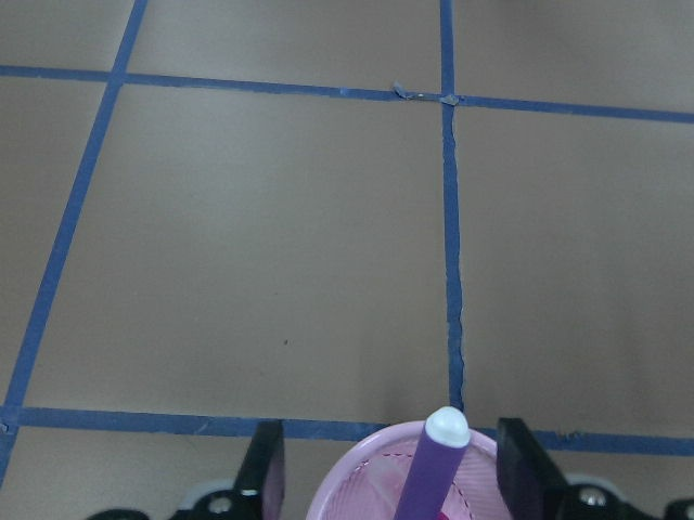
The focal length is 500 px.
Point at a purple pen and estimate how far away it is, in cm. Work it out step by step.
Position in the image: (445, 438)
Opposite edges: (413, 459), (454, 475)
Apparent span = √((454 - 413)² + (475 - 459)²) = 44 px
Actual span ≈ 1.4 cm
Depth = focal length · actual span / apparent span = 500 · 1.4 / 44 = 15.9 cm
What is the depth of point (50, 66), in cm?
37.0
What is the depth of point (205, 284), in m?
0.307
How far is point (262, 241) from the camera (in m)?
0.320
